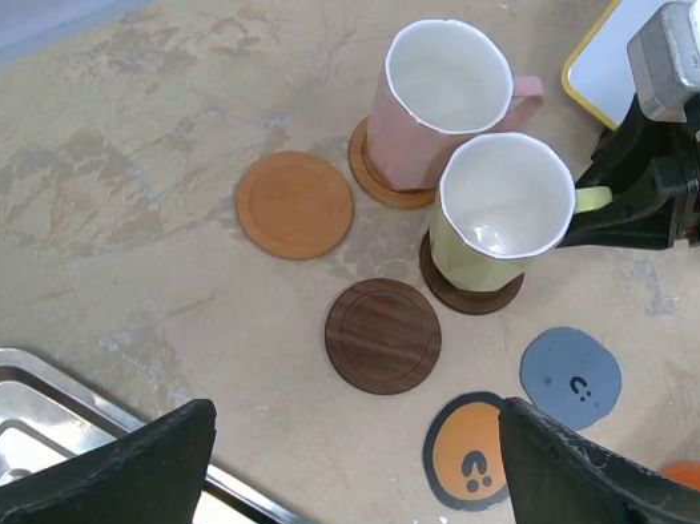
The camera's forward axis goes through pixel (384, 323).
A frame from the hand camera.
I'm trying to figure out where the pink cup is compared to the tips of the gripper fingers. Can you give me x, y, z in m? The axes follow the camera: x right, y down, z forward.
[0.054, -0.197, 0.224]
